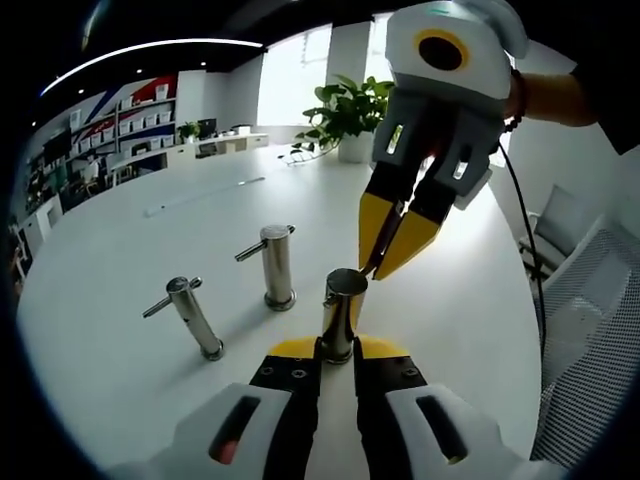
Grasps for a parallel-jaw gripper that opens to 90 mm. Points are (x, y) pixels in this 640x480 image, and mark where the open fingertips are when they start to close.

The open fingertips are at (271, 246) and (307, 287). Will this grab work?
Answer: Yes

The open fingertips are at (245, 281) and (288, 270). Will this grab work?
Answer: No

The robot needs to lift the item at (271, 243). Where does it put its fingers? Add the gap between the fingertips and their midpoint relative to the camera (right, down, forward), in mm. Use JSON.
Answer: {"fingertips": [[228, 286], [303, 265]], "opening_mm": 56, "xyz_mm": [-46, 22, 141]}

